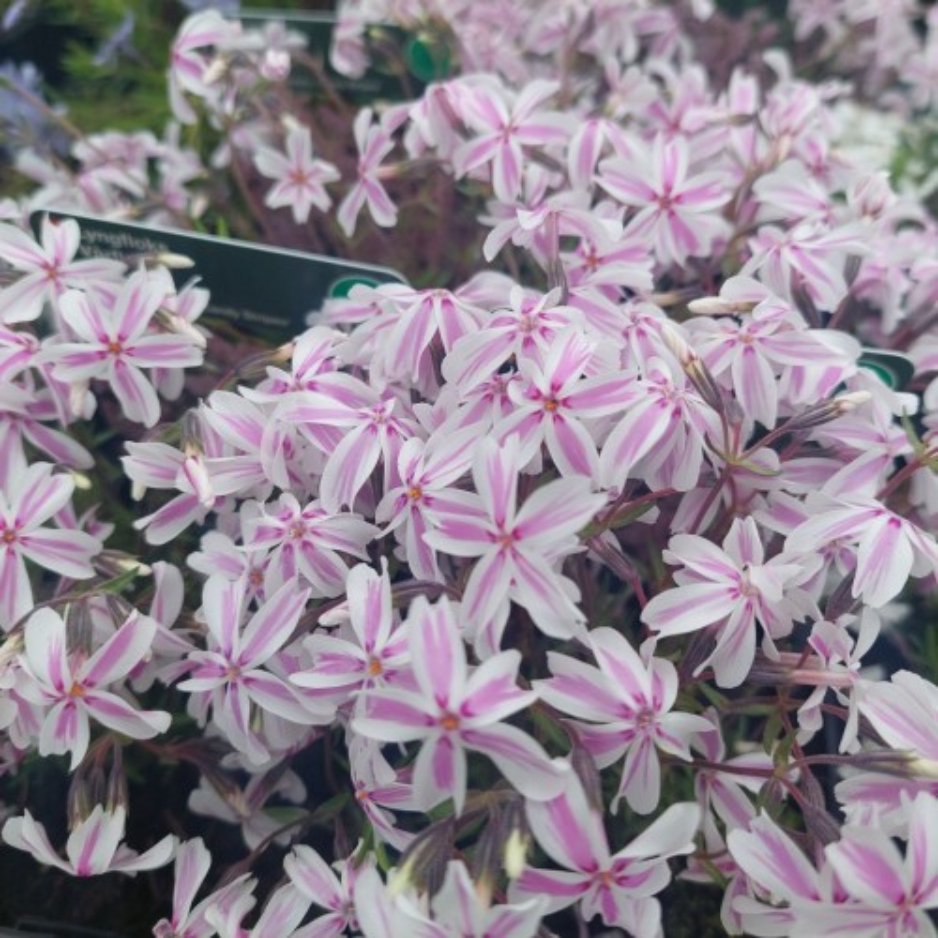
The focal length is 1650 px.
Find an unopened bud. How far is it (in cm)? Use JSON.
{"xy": [695, 368], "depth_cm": 18.5}
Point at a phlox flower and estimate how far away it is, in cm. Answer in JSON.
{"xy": [456, 713], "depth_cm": 15.4}
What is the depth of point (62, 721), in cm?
17.6
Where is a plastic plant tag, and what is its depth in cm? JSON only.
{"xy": [233, 274], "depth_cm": 23.6}
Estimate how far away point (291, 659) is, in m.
0.18
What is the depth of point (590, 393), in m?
0.18
